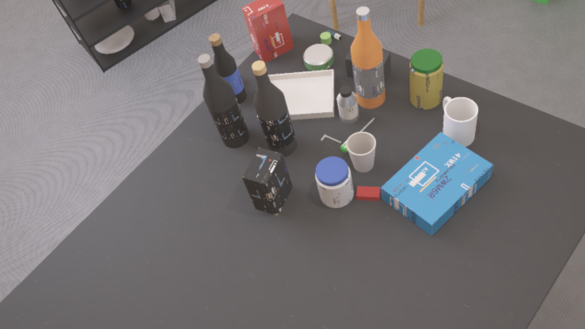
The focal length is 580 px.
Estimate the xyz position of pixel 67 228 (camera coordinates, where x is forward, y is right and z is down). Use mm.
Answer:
(2303, -909, 257)

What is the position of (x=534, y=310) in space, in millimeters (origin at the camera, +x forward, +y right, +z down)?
(1180, 484, 293)

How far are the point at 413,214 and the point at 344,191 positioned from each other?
0.164 metres

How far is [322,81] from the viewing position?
1.630 m

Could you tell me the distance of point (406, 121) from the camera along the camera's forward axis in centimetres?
150.4

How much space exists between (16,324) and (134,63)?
1.696 metres

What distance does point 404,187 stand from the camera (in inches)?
52.51

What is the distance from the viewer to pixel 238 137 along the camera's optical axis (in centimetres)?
151.8

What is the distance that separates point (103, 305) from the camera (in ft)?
4.425

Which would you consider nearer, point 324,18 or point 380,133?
point 380,133

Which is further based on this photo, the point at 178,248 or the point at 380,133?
the point at 380,133

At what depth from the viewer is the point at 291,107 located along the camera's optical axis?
1594 millimetres

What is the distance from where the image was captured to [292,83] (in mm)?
1645

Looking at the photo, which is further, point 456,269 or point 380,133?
point 380,133

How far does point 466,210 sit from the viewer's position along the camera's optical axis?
1.332 metres

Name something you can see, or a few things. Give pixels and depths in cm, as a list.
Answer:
- jar (426,78): 141.5 cm
- block (368,193): 137.8 cm
- can (318,57): 164.1 cm
- box (436,183): 132.5 cm

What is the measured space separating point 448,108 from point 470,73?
108.4cm

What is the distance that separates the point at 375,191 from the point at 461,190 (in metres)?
0.195
